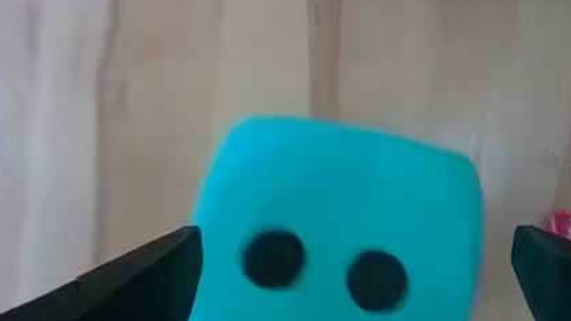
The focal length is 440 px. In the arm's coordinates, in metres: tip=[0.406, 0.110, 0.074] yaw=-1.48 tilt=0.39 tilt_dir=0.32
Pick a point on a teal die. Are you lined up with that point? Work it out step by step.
Teal die: at (337, 255)
Spot straight below the gripper: (361, 241)
Error right in the picture ≈ -0.005 m
Error up in the picture ≈ -0.003 m
Picture right, in the arm's axes = (cos(yaw), sin(yaw)) = (cos(-1.48), sin(-1.48)) = (0.091, -0.996)
Picture up, in the arm's axes = (-sin(yaw), cos(yaw)) = (0.996, 0.091)
Move = error right × picture right + error up × picture up = -0.005 × (0.091, -0.996) + (-0.003) × (0.996, 0.091) = (-0.003, 0.005) m
Goal = tip + move = (0.406, 0.110) + (-0.003, 0.005) = (0.403, 0.115) m
Distance to move = √((-0.003)² + 0.005²) = 0.006 m
Lined up (within 0.02 m)? 0.006 < 0.02, so yes
